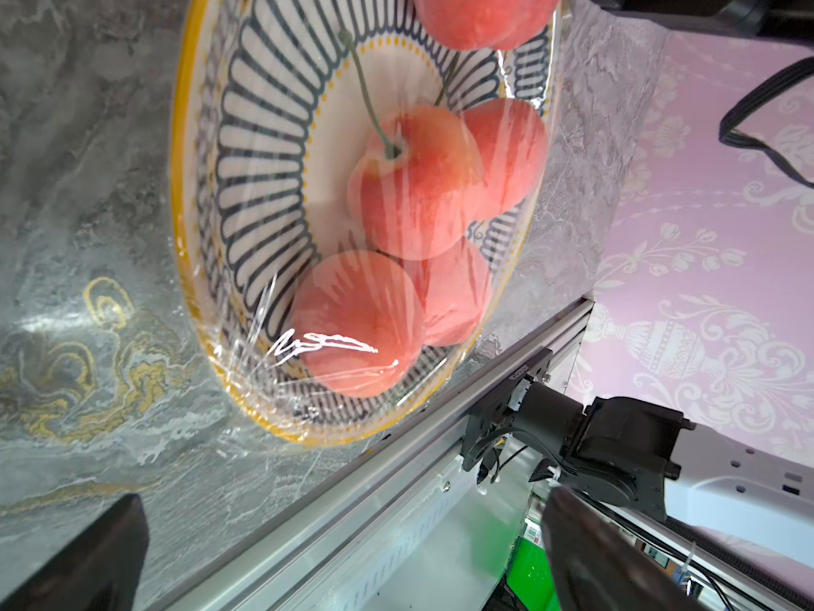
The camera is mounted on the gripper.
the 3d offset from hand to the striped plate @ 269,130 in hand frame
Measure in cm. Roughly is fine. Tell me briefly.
2 centimetres to the left, 7 centimetres up and 7 centimetres forward in the gripper frame.
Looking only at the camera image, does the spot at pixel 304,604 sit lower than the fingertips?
Yes.
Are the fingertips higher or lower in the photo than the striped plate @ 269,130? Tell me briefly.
In the photo, the fingertips appear lower than the striped plate @ 269,130.
